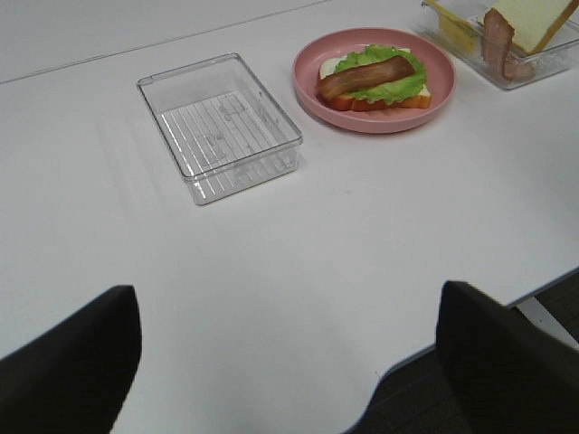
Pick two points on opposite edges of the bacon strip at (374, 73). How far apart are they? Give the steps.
Physical size ≈ 12.0 cm
Opposite edges: (317, 90), (409, 63)
Apparent size = √((409 − 317)² + (90 − 63)²) = 96 px
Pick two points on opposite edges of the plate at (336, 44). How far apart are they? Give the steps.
Physical size ≈ 20.3 cm
Opposite edges: (293, 80), (454, 80)
Apparent size = 454 − 293 = 161 px
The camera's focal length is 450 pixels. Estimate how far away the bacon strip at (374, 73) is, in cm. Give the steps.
Distance = focal length × physical size / apparent size = 450 × 12.0 / 96 = 56.2 cm
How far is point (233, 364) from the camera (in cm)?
36.0
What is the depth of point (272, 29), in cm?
70.7
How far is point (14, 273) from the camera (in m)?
0.423
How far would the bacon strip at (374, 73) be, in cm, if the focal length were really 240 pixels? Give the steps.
Distance = focal length × physical size / apparent size = 240 × 12.0 / 96 = 30.0 cm
